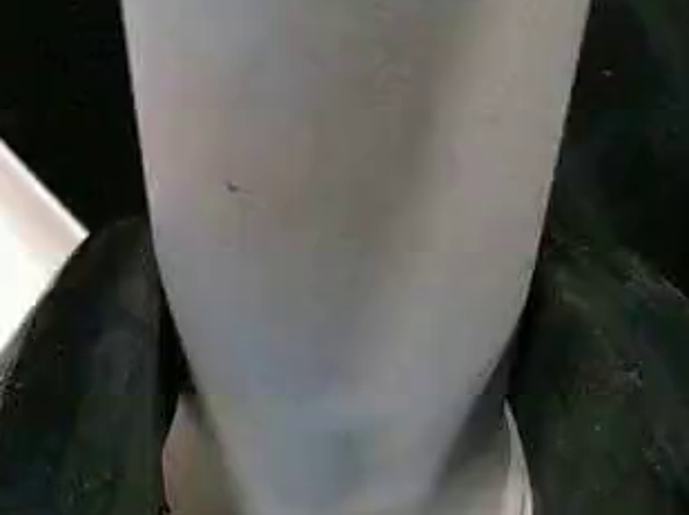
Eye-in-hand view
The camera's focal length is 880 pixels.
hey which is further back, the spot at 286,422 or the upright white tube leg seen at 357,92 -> The spot at 286,422, by depth.
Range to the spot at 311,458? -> Estimated at 83 millimetres.
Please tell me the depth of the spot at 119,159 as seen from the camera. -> The camera is 258 millimetres from the spot at 119,159.
